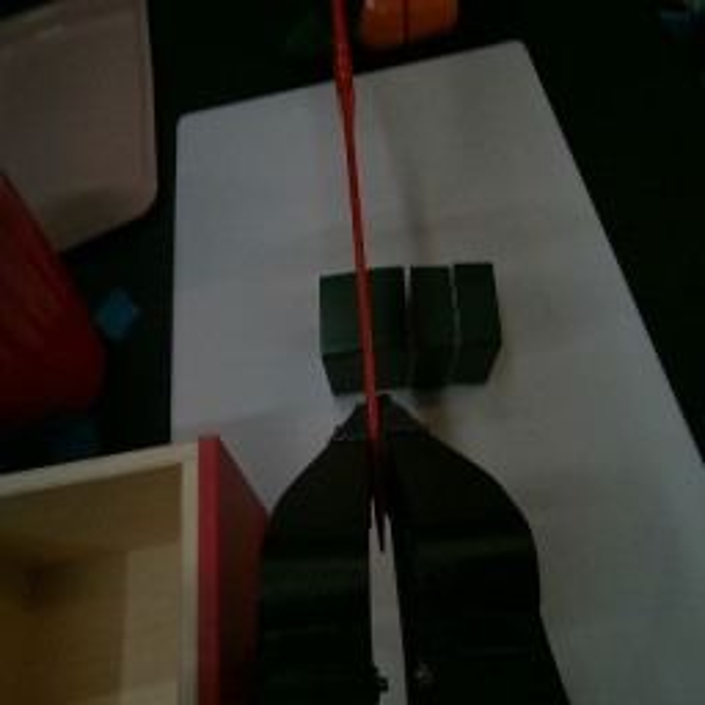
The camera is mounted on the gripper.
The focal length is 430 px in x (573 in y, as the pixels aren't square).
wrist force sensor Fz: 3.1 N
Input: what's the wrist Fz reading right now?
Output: Wrist Fz is reading 3.1 N.
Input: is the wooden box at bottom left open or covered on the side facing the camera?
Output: It's open, you can see right into it.
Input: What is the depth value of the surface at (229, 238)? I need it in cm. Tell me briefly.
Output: About 27.5 centimetres.
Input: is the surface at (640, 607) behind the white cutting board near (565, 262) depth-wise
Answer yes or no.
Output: no
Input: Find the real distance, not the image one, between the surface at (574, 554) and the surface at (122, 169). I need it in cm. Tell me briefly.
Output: approx 33.2 centimetres
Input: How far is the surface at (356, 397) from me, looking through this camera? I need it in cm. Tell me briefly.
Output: Approximately 21.6 centimetres.
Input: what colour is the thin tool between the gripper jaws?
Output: red
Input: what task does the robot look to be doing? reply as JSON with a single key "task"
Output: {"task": "cutting a dark green block into slices with a held knife-like tool"}
